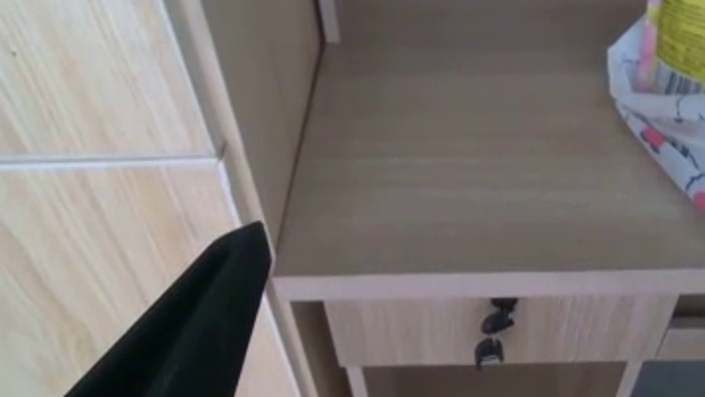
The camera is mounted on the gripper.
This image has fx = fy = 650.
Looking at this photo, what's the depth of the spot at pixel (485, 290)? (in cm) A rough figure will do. Around 47 cm.
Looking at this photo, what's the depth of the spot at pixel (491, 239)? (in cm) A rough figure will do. Around 48 cm.
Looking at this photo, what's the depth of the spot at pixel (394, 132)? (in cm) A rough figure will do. Around 58 cm.
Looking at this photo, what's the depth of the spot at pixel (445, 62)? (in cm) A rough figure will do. Around 65 cm.
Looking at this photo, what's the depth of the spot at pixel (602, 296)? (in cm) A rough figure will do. Around 49 cm.
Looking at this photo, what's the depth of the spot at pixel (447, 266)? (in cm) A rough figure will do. Around 47 cm.
